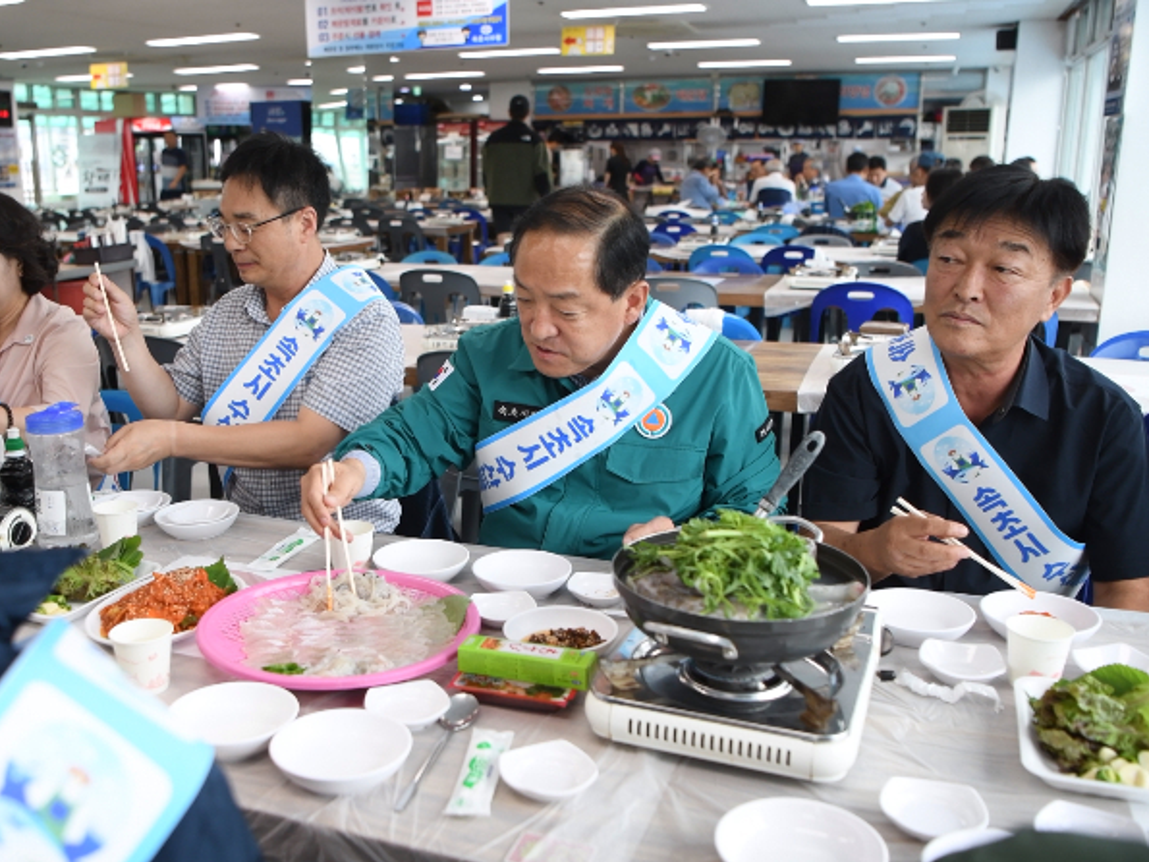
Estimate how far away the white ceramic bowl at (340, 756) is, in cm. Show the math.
Edge pixels: (268, 751), (410, 751)
True size ≈ 18.3 cm
Apparent size = 410 − 268 = 142 px
Focal length ≈ 1010 px
Distance from the camera = focal length × true size ÷ apparent size = 1010 × 18.3 ÷ 142 = 130.2 cm
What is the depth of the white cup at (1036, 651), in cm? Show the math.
Edge pixels: (1005, 633), (1075, 633)
True size ≈ 10.2 cm
Apparent size = 1075 − 1005 = 70 px
Distance from the camera = focal length × true size ÷ apparent size = 1010 × 10.2 ÷ 70 = 147.2 cm
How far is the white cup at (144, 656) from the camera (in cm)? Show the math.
Edge pixels: (154, 618), (154, 694)
True size ≈ 11.1 cm
Apparent size = 694 − 618 = 76 px
Distance from the camera = focal length × true size ÷ apparent size = 1010 × 11.1 ÷ 76 = 147.5 cm
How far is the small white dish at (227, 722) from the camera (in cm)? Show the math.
Edge pixels: (169, 708), (299, 708)
True size ≈ 18.0 cm
Apparent size = 299 − 169 = 130 px
Distance from the camera = focal length × true size ÷ apparent size = 1010 × 18.0 ÷ 130 = 139.8 cm
